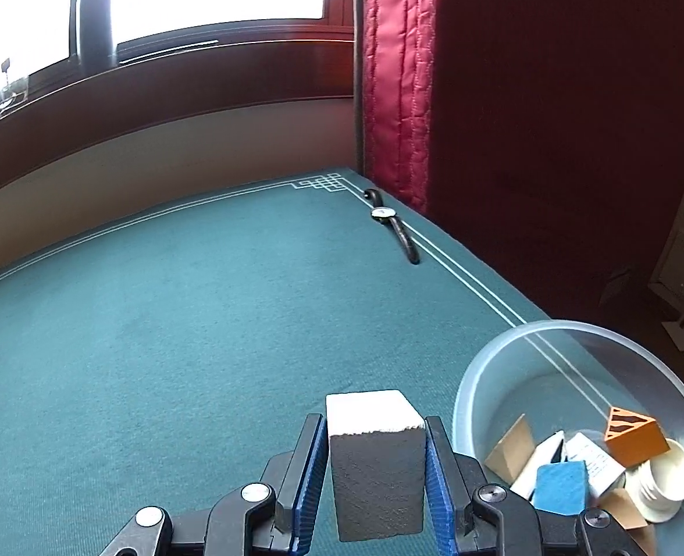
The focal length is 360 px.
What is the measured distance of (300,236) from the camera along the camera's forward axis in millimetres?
405

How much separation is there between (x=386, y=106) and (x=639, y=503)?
0.53 meters

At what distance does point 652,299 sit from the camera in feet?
4.61

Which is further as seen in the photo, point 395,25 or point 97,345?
point 395,25

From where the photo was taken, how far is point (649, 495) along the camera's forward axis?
0.429 feet

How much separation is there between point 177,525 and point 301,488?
33 mm

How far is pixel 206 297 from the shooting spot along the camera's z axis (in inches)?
12.43

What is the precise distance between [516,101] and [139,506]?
57.8cm

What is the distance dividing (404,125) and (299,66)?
0.765ft

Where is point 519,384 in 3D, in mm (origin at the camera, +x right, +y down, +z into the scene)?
(132, 76, 234)

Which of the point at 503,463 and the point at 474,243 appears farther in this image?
the point at 474,243

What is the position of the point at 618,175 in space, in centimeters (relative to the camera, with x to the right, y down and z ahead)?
(63.4, -27.1, 63.6)

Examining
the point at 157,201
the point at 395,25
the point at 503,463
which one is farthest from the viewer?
the point at 157,201

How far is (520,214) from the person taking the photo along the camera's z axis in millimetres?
526

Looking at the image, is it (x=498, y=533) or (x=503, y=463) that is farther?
(x=503, y=463)

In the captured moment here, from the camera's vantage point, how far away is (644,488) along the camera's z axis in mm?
136

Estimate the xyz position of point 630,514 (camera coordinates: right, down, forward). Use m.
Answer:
(0.168, 0.131, 0.122)

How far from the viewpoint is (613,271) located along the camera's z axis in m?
0.90

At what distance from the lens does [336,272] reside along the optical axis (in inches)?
13.68

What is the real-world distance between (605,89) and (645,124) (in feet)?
1.04

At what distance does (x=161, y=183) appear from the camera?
1.695 feet

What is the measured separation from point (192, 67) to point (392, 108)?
0.31 m

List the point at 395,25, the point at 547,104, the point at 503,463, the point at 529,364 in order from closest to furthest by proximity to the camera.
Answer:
the point at 503,463, the point at 529,364, the point at 395,25, the point at 547,104
